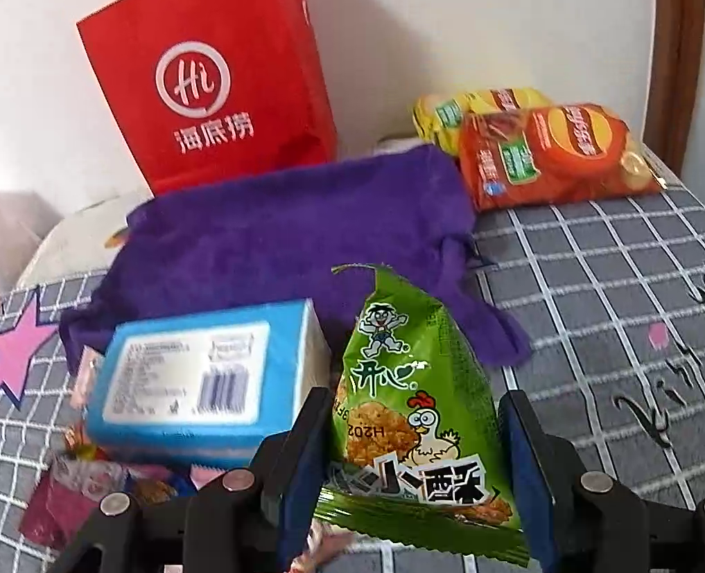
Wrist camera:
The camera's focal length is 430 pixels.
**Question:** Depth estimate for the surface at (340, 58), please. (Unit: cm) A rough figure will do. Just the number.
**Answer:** 47

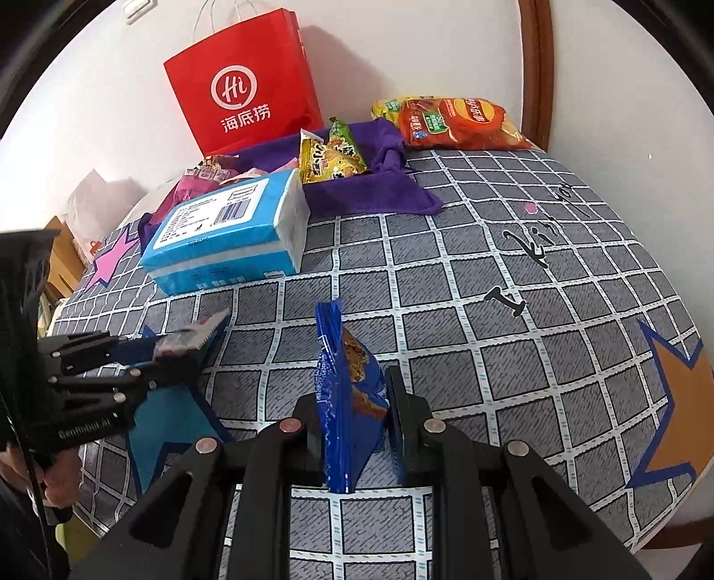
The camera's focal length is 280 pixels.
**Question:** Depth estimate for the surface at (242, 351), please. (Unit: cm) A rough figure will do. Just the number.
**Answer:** 18

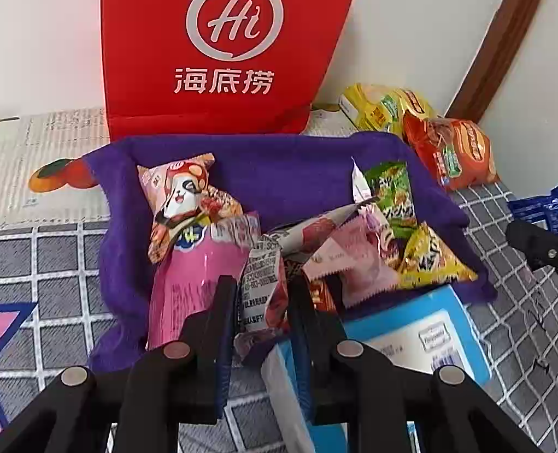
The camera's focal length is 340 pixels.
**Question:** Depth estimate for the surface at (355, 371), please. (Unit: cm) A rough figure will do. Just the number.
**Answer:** 7

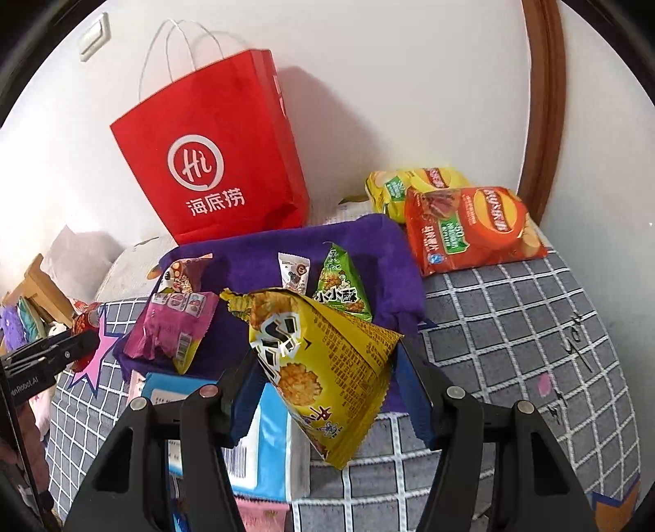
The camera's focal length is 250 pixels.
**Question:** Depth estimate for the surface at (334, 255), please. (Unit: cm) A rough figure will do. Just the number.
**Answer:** 25

